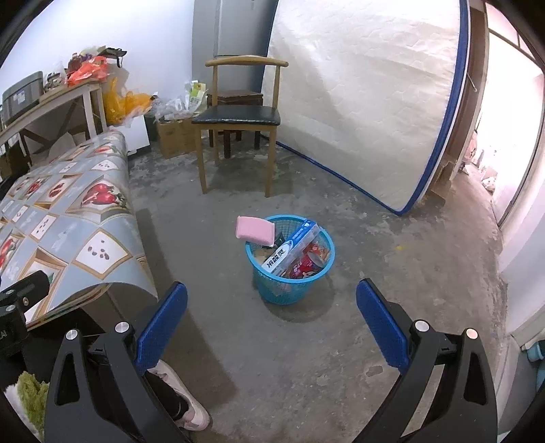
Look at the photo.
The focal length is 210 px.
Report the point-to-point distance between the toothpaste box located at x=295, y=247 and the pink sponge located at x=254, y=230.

121 mm

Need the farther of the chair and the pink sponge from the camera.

the chair

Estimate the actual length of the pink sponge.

112 mm

